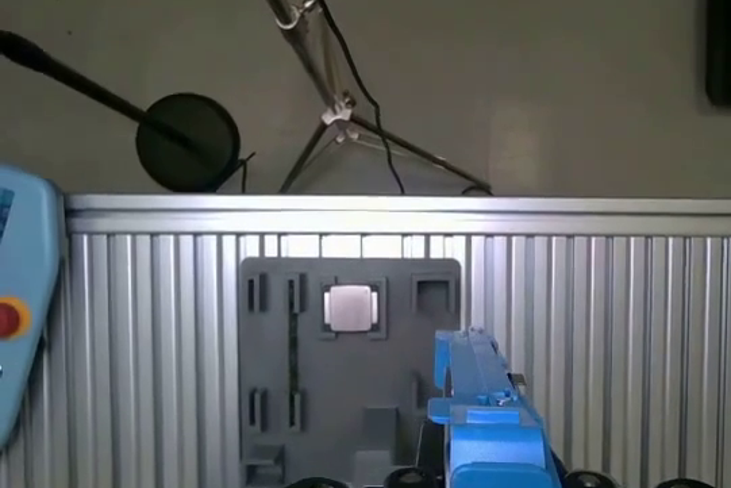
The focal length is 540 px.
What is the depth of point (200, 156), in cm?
122.3
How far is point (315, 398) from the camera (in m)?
0.503
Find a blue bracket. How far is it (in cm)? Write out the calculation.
Pixel: (496, 446)
Opposite edges: (445, 467), (549, 448)
Size in the image = sqrt((549 - 445)^2 + (467 - 448)^2) = 106 px
True size: about 2.2 cm
Distance from the camera = focal length * true size / size in the image = 540 * 2.2 / 106 = 11.2 cm
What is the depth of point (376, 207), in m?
0.513
